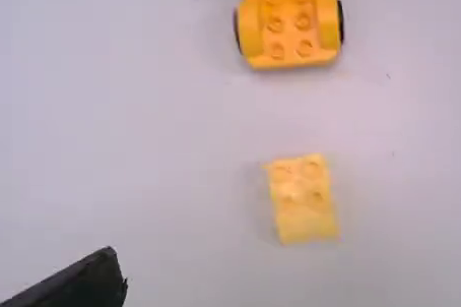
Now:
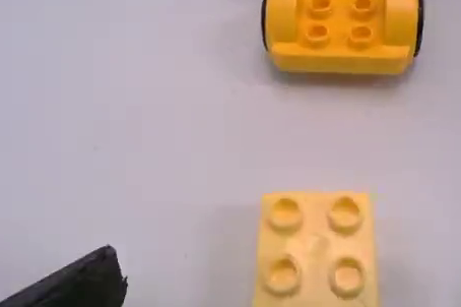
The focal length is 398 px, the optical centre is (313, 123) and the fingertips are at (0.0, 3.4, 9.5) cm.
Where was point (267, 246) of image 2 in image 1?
[275, 192]
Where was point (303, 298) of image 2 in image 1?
[298, 213]
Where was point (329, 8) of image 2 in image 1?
[281, 23]
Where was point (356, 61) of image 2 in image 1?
[305, 63]
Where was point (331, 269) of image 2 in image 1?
[308, 198]
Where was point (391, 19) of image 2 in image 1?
[322, 30]
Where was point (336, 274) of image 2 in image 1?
[311, 200]
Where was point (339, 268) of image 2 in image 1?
[312, 197]
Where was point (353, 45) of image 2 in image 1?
[302, 54]
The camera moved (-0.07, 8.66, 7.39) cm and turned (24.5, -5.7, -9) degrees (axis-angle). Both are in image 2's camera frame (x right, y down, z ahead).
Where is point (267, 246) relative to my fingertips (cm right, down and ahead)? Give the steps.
Match in image 1: (275, 192)
Lens distortion: small
Corrected for the turn = (275, 192) rotated by (-24.5, 5.7, 9) degrees = (284, 387)
Shift in y = 387 - 246 = 141 px
Pixels from centre = 387 - 123 = 264 px
Depth = (focal length × move down - pixels from centre × move ahead) / shift = (398 × 8.66 - 264 × 7.39) / 141 = (3446.68 - 1950.96) / 141 = 1495.72 / 141 = 10.6 cm
Right of the camera = (x - centre x) × depth / focal length = (267 - 313) × 10.6 / 398 = -1.2 cm
Down from the camera = (y - centre y) × depth / focal length = (246 - 123) × 10.6 / 398 = 3.3 cm
Offset = (right, down, depth) - fingertips = (-1.2, 3.3, 10.6) - (0.0, 3.4, 9.5) = (-1.2, -0.1, 1.1) cm
Would closing now pinch that exact spot? maybe
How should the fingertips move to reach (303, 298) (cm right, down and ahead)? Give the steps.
Match in image 1: (298, 213)
Lens distortion: small
Corrected for the turn = (298, 213) rotated by (-24.5, 5.7, 9) degrees = (307, 423)
Shift in y = 423 - 298 = 125 px
Pixels from centre = 423 - 123 = 300 px
Depth = (focal length × move down - pixels from centre × move ahead) / shift = (398 × 8.66 - 300 × 7.39) / 125 = (3446.68 - 2217) / 125 = 1229.68 / 125 = 9.8 cm
Right of the camera = (x - centre x) × depth / focal length = (303 - 313) × 9.8 / 398 = -0.2 cm
Down from the camera = (y - centre y) × depth / focal length = (298 - 123) × 9.8 / 398 = 4.3 cm
Offset = (right, down, depth) - fingertips = (-0.2, 4.3, 9.8) - (0.0, 3.4, 9.5) = (-0.2, 0.9, 0.3) cm
Would closing now pinch that exact spot? yes
